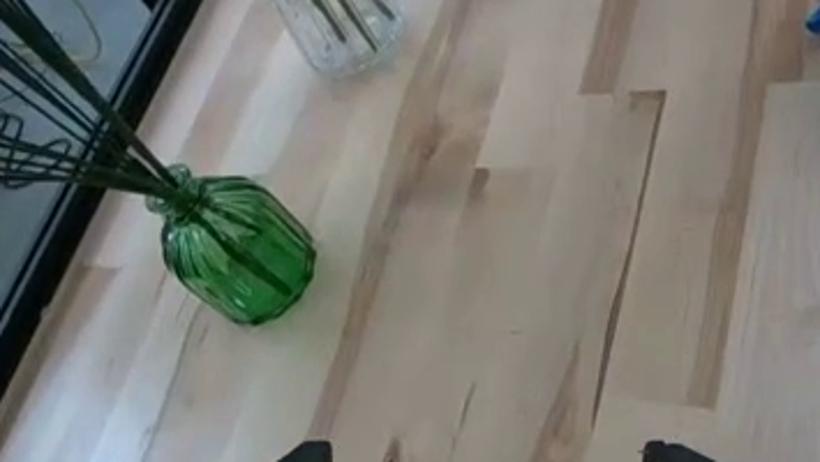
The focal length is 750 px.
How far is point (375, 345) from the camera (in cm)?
35.7
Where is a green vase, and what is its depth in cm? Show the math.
Pixel: (239, 243)
Endpoints: (176, 188), (292, 304)
Span in the image = sqrt((292 - 176)**2 + (304 - 188)**2) = 164 px
Physical span ~ 8.1 cm
Distance from the camera = focal length * physical span / span in the image = 750 * 8.1 / 164 = 37.0 cm
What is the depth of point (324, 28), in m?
0.424
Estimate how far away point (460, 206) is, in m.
0.372
